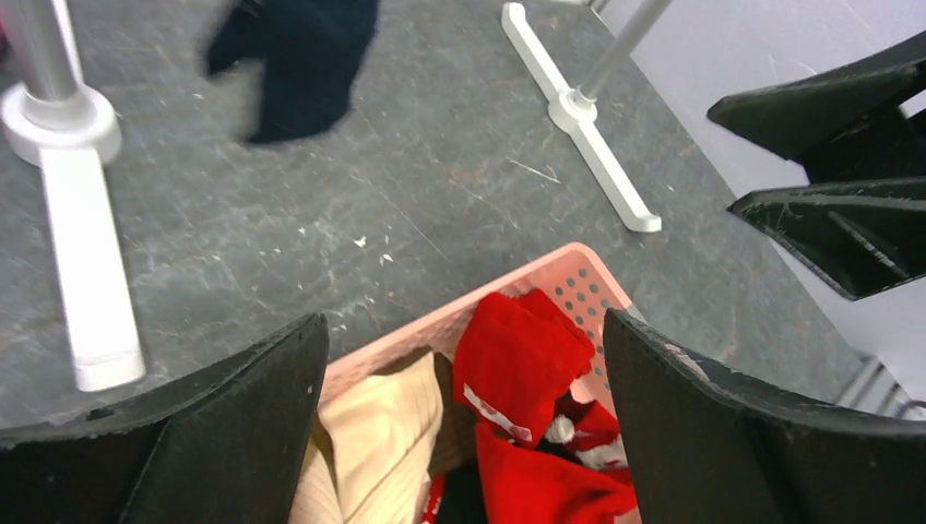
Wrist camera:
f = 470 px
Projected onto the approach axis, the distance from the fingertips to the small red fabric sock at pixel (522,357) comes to 54mm.
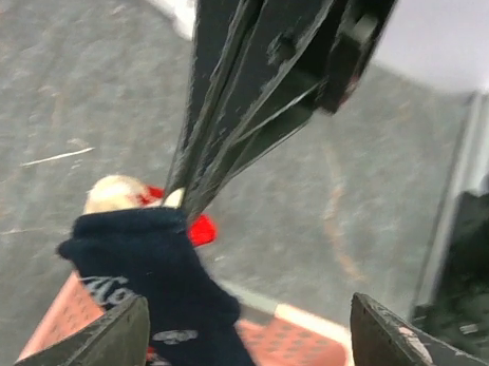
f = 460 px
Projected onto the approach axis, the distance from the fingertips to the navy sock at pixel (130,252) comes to 35mm.
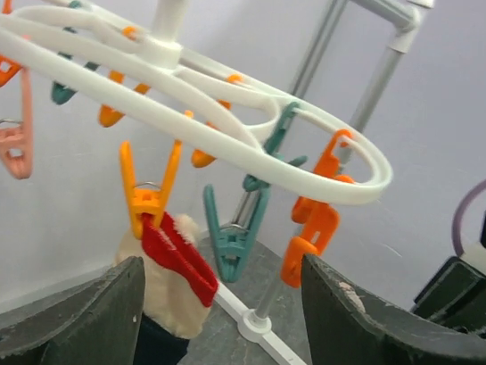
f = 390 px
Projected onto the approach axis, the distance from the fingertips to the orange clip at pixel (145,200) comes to 56mm.
